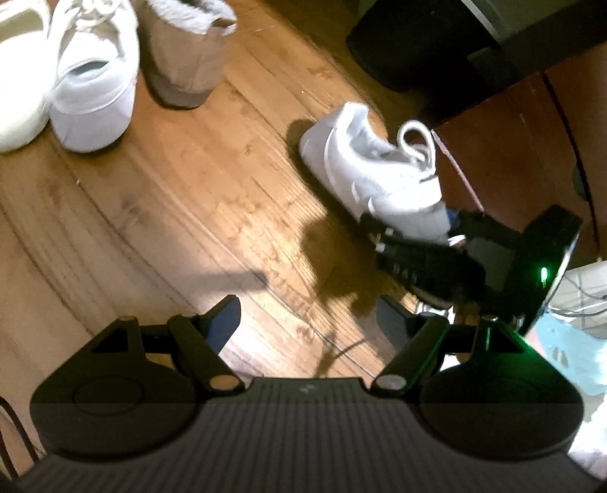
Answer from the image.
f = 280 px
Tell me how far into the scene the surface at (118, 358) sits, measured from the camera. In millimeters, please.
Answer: 62 mm
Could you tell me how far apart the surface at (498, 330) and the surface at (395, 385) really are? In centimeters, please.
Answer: 4.7 cm
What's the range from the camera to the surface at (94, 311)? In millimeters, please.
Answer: 163 mm
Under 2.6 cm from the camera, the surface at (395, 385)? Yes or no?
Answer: no
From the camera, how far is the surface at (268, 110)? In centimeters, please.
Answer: 29.3 cm
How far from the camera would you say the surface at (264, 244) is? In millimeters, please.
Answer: 253 mm
